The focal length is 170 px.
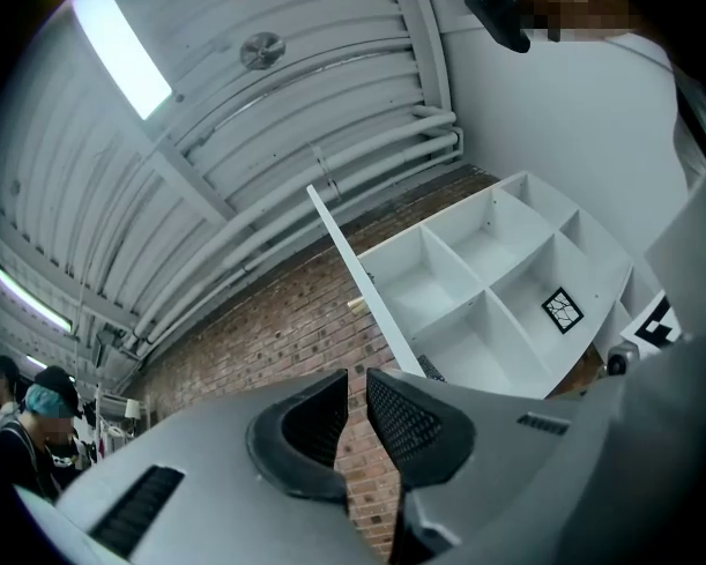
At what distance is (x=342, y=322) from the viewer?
84.1cm

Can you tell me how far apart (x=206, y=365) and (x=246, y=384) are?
513 millimetres

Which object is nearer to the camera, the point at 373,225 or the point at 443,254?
the point at 443,254

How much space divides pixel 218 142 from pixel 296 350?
1379mm

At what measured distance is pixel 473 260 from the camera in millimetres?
701

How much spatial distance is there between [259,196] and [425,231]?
1.237 metres

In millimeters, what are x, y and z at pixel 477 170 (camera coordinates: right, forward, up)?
(1009, 1089, 915)

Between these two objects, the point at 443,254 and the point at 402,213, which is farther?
the point at 402,213

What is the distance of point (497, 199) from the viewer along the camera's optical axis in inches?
22.66

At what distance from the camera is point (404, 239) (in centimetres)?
61.7

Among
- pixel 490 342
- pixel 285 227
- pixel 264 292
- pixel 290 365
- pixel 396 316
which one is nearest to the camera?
pixel 490 342

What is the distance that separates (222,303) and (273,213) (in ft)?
2.915

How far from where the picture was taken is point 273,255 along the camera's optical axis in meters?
1.304

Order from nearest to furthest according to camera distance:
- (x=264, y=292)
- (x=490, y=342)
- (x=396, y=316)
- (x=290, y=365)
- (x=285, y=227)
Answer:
(x=490, y=342) → (x=396, y=316) → (x=290, y=365) → (x=285, y=227) → (x=264, y=292)

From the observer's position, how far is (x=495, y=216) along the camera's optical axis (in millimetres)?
637

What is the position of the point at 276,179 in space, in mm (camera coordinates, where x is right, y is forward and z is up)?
(-566, 1129, 762)

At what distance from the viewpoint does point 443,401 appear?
54 mm

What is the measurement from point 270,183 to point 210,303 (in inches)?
45.16

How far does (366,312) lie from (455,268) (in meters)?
0.455

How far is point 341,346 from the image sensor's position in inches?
30.78

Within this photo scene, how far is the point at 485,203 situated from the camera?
0.628 m

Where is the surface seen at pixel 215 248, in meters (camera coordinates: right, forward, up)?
(-0.858, 0.921, 0.209)

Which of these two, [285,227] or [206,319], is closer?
[285,227]
